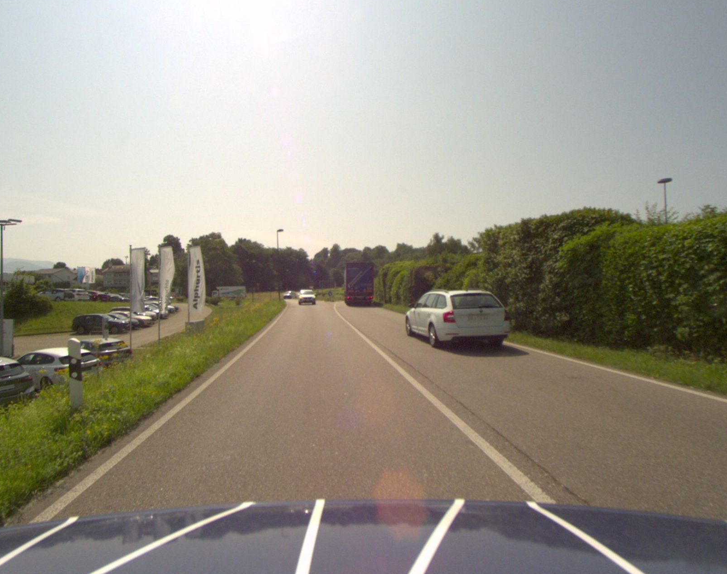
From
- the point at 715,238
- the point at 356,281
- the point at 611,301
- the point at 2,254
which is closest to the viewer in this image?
the point at 715,238

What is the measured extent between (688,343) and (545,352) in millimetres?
2887

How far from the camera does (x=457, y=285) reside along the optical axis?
2069cm

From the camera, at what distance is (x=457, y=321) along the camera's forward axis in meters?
9.24

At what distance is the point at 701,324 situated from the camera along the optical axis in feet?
25.2

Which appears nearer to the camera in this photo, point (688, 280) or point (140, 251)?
point (688, 280)

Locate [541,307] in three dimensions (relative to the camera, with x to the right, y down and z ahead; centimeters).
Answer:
(470, 57, 1172)

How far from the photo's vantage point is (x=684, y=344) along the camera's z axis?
8103 millimetres

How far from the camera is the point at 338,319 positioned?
71.6 ft

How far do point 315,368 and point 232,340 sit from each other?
4.44 meters

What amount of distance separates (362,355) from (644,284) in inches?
237

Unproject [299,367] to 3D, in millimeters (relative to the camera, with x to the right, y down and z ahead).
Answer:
(-1465, 1777, 8890)

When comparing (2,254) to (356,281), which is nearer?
(2,254)

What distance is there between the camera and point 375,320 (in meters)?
21.0

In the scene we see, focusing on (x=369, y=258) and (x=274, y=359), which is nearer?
(x=274, y=359)

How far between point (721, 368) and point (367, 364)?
606 cm

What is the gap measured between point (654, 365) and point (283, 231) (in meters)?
39.7

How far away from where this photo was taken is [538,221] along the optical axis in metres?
12.5

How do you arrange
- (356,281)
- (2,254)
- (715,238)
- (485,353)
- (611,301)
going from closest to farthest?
(715,238) → (611,301) → (485,353) → (2,254) → (356,281)

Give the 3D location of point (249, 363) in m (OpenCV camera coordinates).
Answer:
(-2.77, 1.82, 9.49)

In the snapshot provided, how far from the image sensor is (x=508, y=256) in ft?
42.8

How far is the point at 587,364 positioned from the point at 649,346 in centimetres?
129

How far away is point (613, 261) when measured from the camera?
31.7ft
